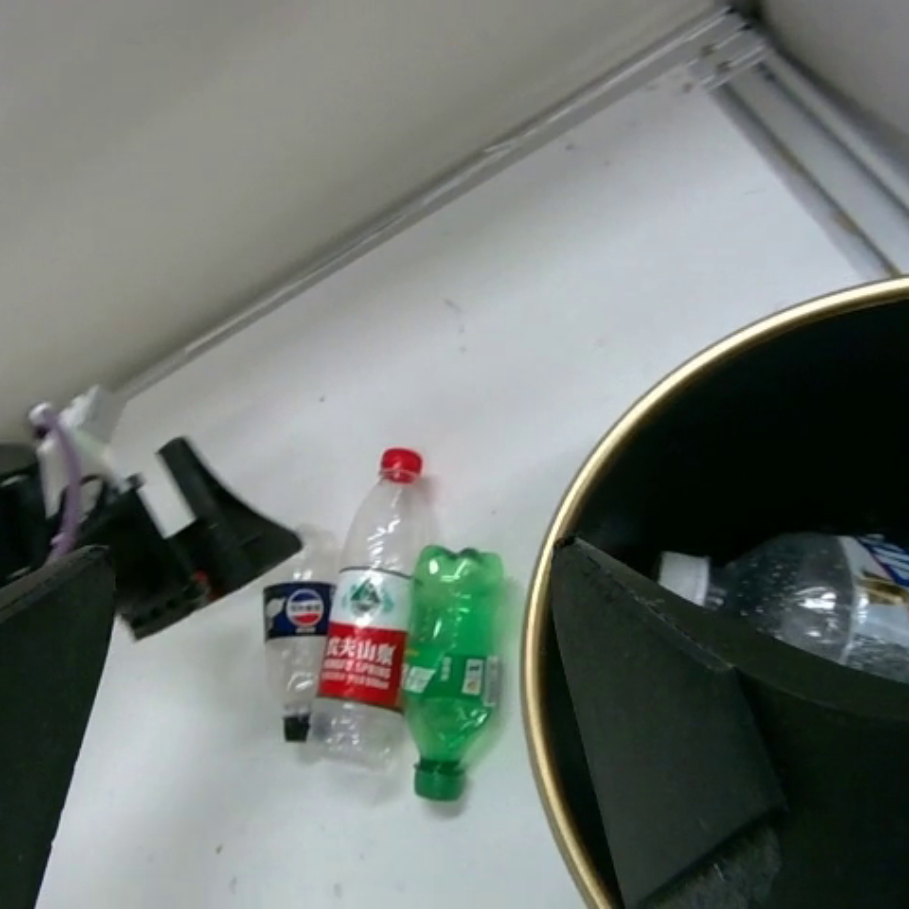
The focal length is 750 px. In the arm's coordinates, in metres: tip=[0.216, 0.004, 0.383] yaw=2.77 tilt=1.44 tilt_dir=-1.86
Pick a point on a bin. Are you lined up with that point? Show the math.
Bin: pixel (762, 427)
Spot straight below the gripper: (521, 676)
Error right in the image ~ 0.084 m
Error up in the image ~ 0.083 m
Image right, in the arm's axes = (cos(yaw), sin(yaw)) = (cos(2.77), sin(2.77)) = (-0.932, 0.363)
Image up, in the arm's axes = (-sin(yaw), cos(yaw)) = (-0.363, -0.932)
Move = error right * image right + error up * image up = 0.084 * (-0.932, 0.363) + 0.083 * (-0.363, -0.932) = (-0.108, -0.047) m
Target = tip + move = (0.216, 0.004) + (-0.108, -0.047) = (0.108, -0.043) m
Length of the move = sqrt((-0.108)**2 + (-0.047)**2) = 0.118 m
Lined up (within 0.02 m)? 0.118 >= 0.02, so no
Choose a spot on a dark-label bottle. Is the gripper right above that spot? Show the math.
Dark-label bottle: pixel (300, 635)
Spot straight below the gripper: (521, 676)
Error right in the image ~ -0.233 m
Error up in the image ~ 0.111 m
Image right, in the arm's axes = (cos(yaw), sin(yaw)) = (cos(2.77), sin(2.77)) = (-0.932, 0.363)
Image up, in the arm's axes = (-sin(yaw), cos(yaw)) = (-0.363, -0.932)
Move = error right * image right + error up * image up = -0.233 * (-0.932, 0.363) + 0.111 * (-0.363, -0.932) = (0.177, -0.188) m
Target = tip + move = (0.216, 0.004) + (0.177, -0.188) = (0.393, -0.184) m
Length of the move = sqrt(0.177**2 + (-0.188)**2) = 0.258 m
Lined up (within 0.02 m)? 0.258 >= 0.02, so no
